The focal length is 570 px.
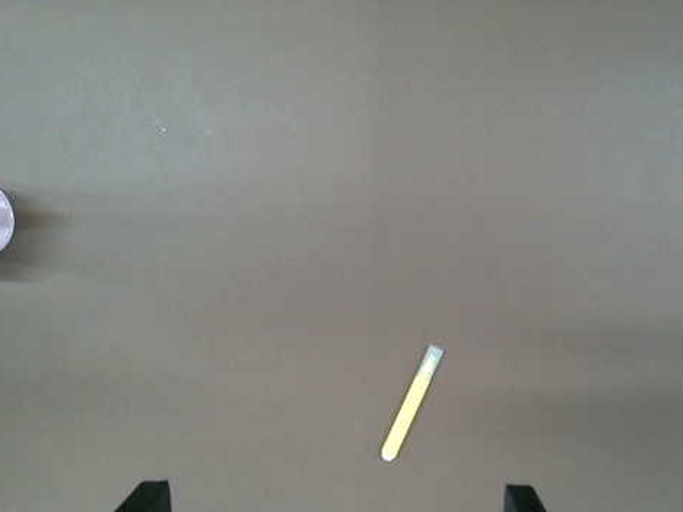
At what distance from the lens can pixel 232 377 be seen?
587 millimetres

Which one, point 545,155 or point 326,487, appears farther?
point 326,487

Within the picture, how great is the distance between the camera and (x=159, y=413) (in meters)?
0.599

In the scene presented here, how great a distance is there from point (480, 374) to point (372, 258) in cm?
16.0

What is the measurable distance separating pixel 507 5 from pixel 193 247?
1.239 feet

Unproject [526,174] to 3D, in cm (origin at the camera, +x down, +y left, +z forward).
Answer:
(-7.8, -17.7, 53.5)

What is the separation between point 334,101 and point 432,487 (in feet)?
1.328

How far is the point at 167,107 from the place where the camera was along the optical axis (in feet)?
1.866

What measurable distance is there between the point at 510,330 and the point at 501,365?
3.7 cm

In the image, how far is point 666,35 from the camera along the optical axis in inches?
19.97

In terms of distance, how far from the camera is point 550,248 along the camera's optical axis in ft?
1.766

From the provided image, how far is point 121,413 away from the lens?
1.981 ft

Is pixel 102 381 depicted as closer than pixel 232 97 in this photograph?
No

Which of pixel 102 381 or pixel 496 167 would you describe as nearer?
pixel 496 167

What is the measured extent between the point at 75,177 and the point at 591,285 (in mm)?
522

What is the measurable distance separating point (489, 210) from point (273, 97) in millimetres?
234

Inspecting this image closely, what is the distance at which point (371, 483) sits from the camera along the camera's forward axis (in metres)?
0.581

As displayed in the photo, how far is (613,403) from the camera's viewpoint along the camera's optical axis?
21.44 inches

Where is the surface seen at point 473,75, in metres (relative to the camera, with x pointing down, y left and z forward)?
(-0.169, -0.124, 0.532)

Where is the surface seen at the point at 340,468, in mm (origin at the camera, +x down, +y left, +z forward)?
(225, 1, 584)

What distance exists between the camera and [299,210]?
1.850 feet
